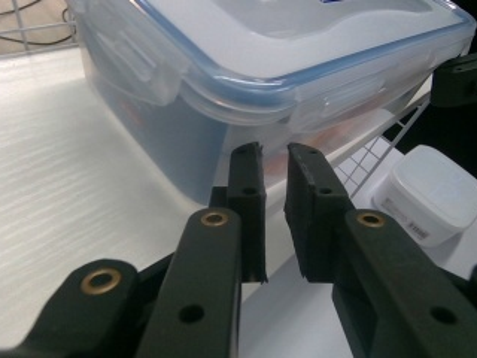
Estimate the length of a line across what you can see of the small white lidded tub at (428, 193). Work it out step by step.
Actual size ≈ 11.2 cm
Edges: (392, 167), (467, 227)
Size in pixels = √((467 − 392)² + (227 − 167)²) = 96 px
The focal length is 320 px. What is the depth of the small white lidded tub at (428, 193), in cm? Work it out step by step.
Depth = focal length × actual size / size in pixels = 320 × 11.2 / 96 = 37.3 cm
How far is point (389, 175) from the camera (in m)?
0.423
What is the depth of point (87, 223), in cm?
32.2
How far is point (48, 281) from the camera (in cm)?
27.6
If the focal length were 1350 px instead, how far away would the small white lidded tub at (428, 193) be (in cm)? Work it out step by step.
Depth = focal length × actual size / size in pixels = 1350 × 11.2 / 96 = 157.5 cm
